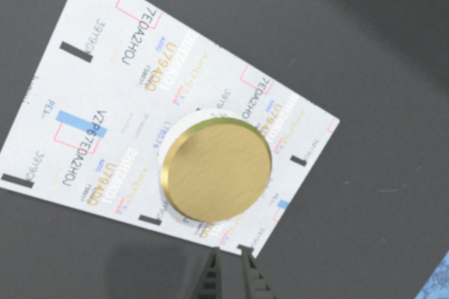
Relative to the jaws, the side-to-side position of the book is 2.8 inches to the left.
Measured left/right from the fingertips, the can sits 0.3 inches to the left.
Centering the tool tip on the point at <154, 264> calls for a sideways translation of 2.8 inches to the left.
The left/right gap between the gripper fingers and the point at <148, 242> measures 2.9 inches to the left.
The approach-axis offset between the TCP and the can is 2.4 inches.
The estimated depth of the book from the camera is 7.7 inches.
